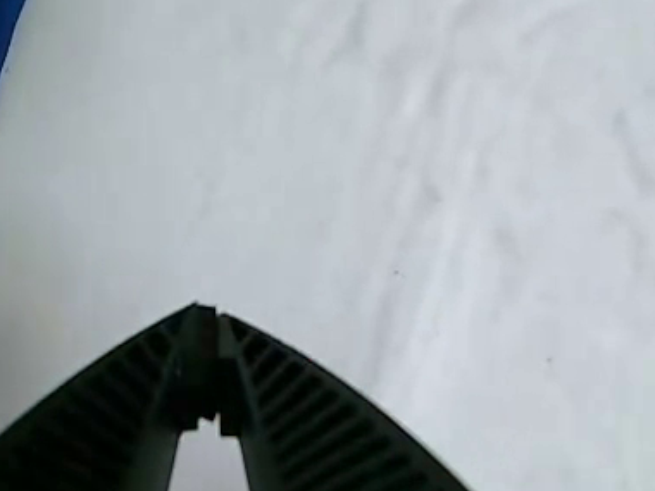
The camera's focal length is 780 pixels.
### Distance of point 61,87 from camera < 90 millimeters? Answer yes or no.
no

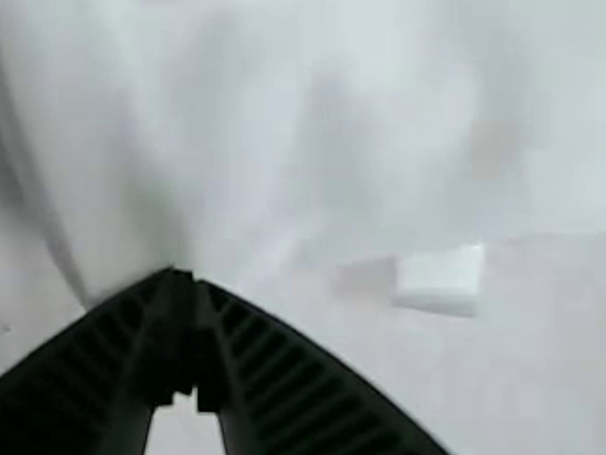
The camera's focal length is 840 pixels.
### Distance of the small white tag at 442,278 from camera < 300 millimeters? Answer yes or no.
yes

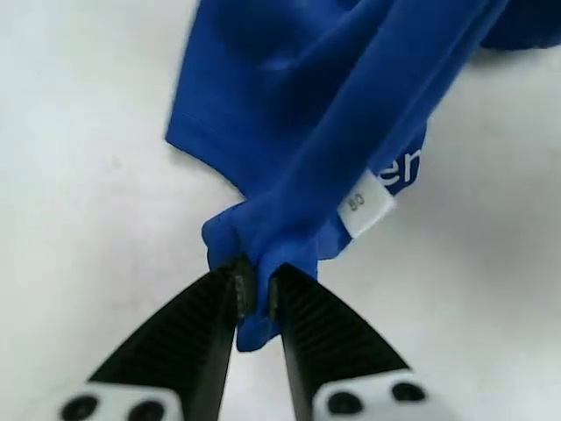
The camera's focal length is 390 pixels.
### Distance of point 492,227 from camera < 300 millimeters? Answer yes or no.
yes

